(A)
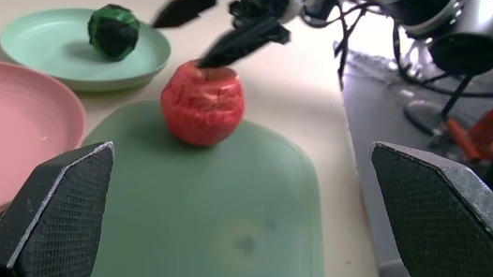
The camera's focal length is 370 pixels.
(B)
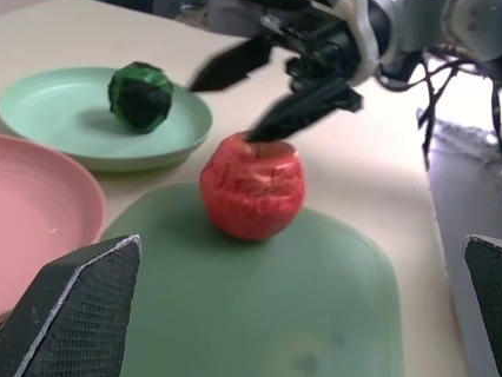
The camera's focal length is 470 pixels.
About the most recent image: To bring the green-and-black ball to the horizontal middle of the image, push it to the right.
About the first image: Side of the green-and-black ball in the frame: left.
